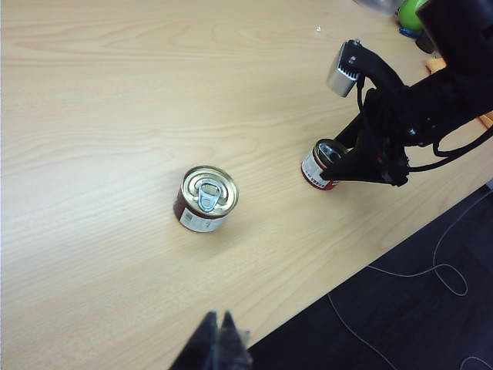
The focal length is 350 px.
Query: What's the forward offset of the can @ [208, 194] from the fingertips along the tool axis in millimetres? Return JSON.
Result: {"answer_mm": 206}
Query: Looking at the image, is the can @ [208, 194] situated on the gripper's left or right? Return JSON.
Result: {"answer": "left"}
